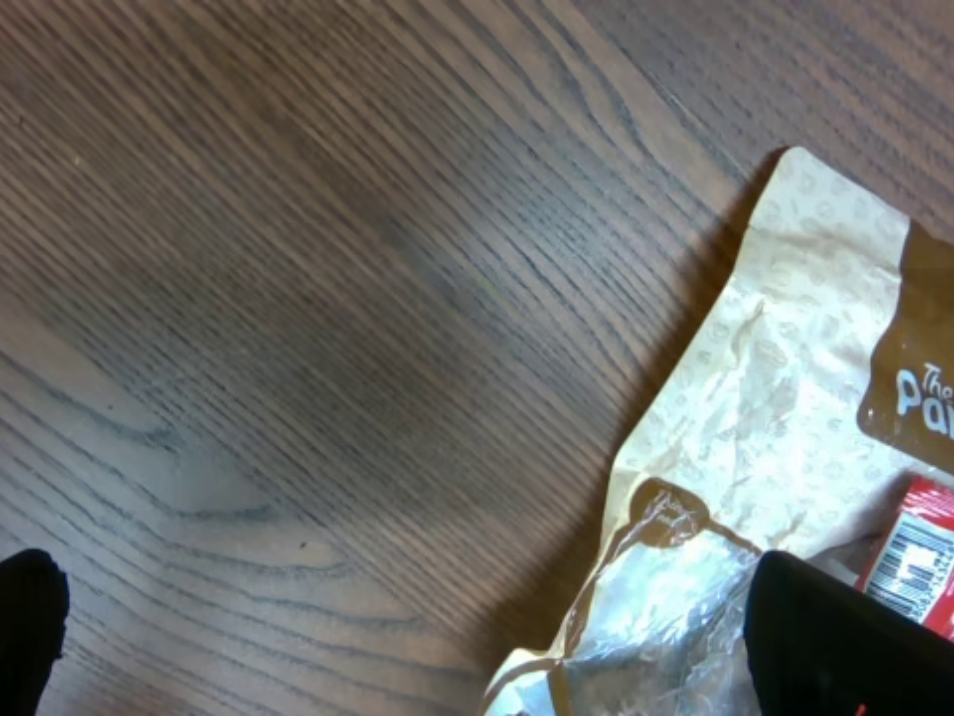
How far to go forward till I'm level with the snack pouch located at (x=845, y=386)?
Options: 151 millimetres | 77 millimetres

77 millimetres

Is the snack pouch located at (x=845, y=386) sitting left or right of the fingertips?
Options: right | left

right

